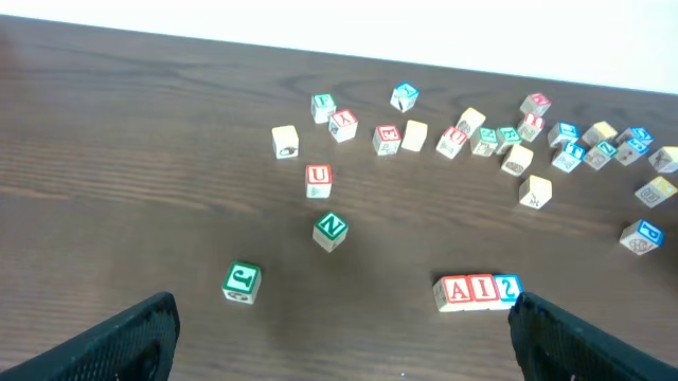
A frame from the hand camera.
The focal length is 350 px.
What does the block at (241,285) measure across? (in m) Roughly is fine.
0.03 metres
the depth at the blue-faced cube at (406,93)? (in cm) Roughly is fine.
55 centimetres
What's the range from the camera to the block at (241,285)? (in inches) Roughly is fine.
13 inches
